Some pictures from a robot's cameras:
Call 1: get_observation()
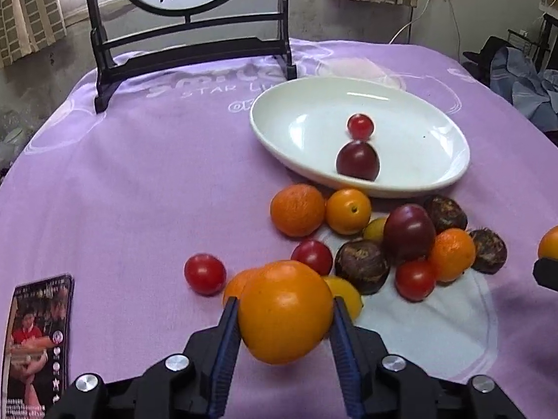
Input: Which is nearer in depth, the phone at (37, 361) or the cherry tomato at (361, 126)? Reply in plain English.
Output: I'd say the phone.
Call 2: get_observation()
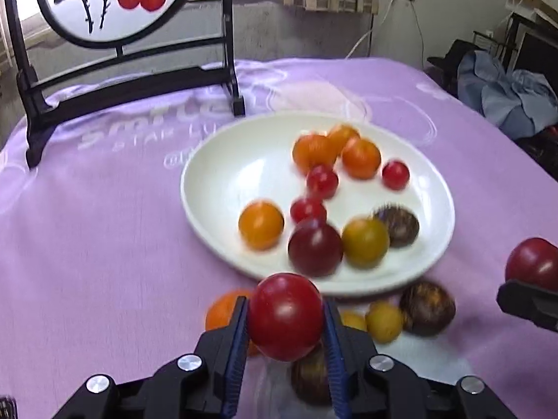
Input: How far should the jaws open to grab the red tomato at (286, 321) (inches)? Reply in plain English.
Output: My estimate is 1.1 inches.
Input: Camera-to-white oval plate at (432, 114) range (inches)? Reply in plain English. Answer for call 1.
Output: Close to 14.0 inches.
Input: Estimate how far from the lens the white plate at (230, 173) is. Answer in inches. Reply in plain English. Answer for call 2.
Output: Close to 12.1 inches.
